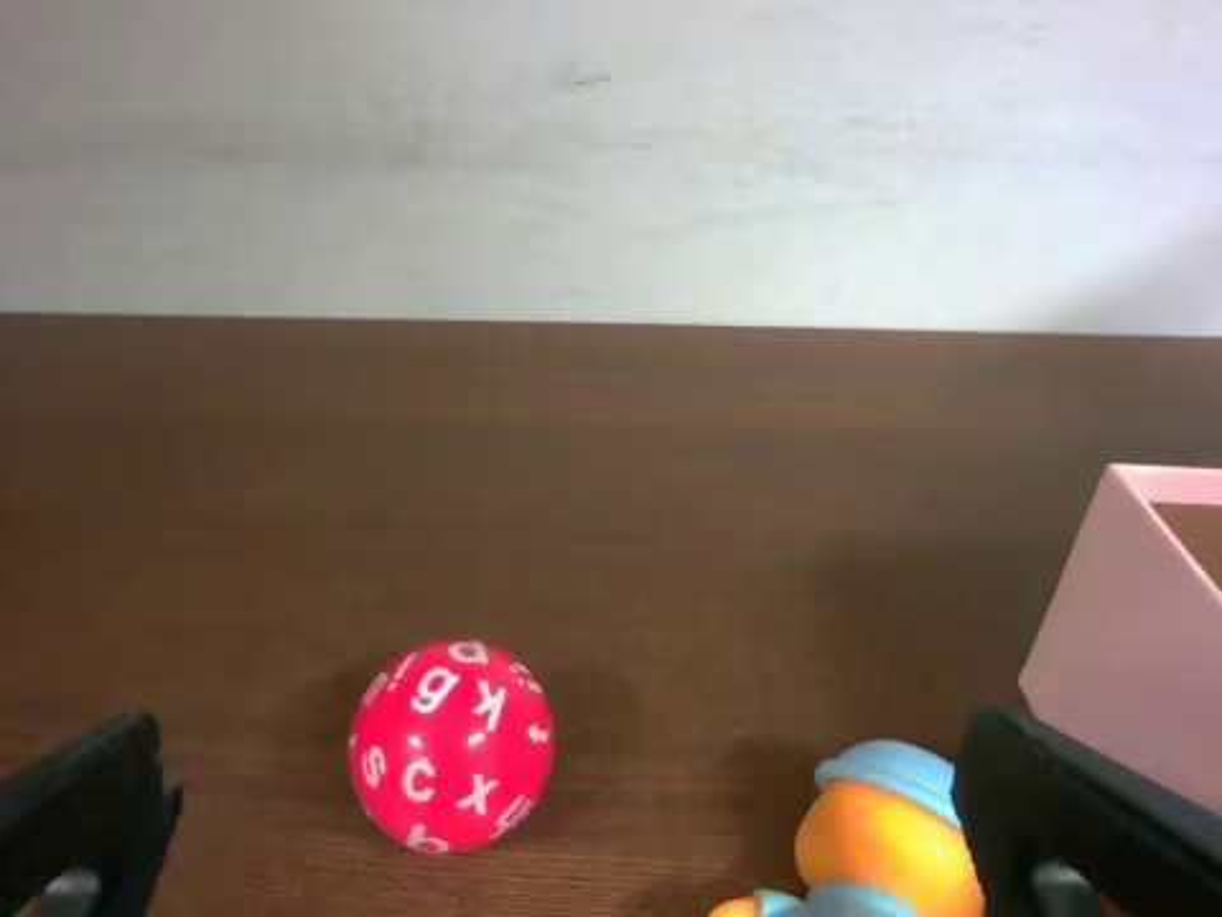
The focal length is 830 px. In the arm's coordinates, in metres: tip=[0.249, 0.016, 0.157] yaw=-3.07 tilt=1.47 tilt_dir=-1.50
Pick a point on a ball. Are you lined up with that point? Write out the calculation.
Ball: pixel (454, 722)
Going straight down, the gripper lands: below the image
Offset right in the image ≈ -0.034 m
Offset up in the image ≈ 0.101 m
Image right, in the arm's axes = (cos(yaw), sin(yaw)) = (cos(-3.07), sin(-3.07)) = (-0.997, -0.072)
Image up, in the arm's axes = (-sin(yaw), cos(yaw)) = (0.072, -0.997)
Move = offset right * image right + offset up * image up = -0.034 * (-0.997, -0.072) + 0.101 * (0.072, -0.997) = (0.041, -0.098) m
New position = tip + move = (0.249, 0.016) + (0.041, -0.098) = (0.290, -0.082) m
Length of the move = sqrt(0.041^2 + (-0.098)^2) = 0.106 m
Lined up (within 0.02 m)? 0.106 >= 0.02, so no
